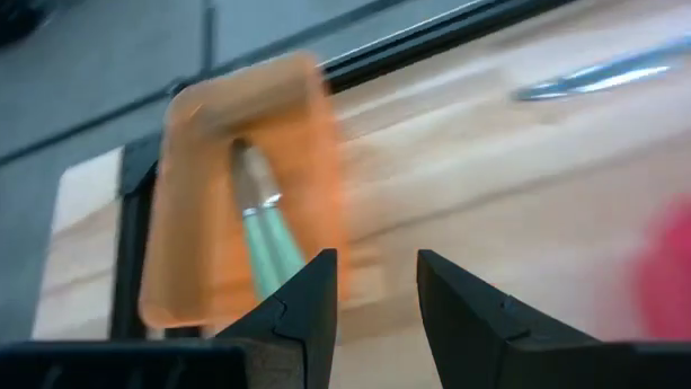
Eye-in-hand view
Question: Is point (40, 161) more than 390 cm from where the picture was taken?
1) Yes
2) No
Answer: 2) No

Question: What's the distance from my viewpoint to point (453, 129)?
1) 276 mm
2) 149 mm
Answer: 1) 276 mm

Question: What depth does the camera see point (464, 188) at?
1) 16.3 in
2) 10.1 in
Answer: 2) 10.1 in

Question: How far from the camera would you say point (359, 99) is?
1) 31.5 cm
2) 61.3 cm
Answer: 1) 31.5 cm

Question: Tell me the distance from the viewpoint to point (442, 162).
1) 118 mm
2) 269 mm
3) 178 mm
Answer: 2) 269 mm

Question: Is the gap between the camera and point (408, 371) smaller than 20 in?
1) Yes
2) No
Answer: 1) Yes

